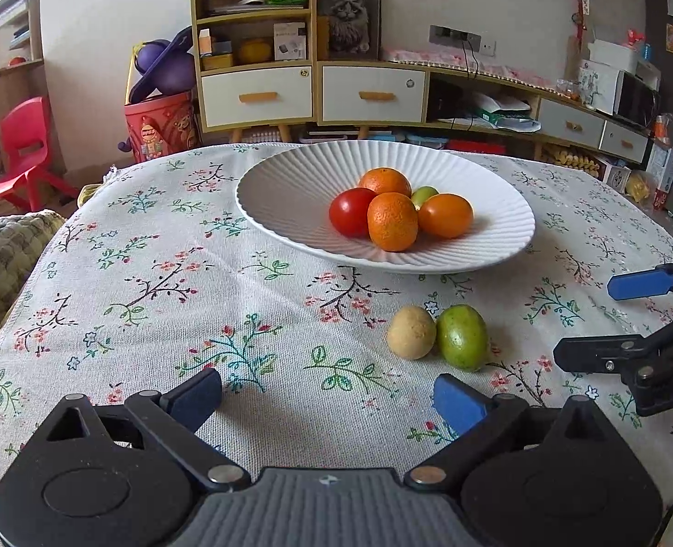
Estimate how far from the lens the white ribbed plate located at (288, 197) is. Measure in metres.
About 0.249 m from the camera.
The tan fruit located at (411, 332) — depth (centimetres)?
It's roughly 15.4 cm from the lens.
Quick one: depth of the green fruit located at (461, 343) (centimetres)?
Looks like 14.9 cm.
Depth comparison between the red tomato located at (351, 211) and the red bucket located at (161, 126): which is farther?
It's the red bucket.
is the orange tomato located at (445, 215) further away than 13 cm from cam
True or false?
True.
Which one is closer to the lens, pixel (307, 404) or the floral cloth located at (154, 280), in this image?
Going with pixel (307, 404).
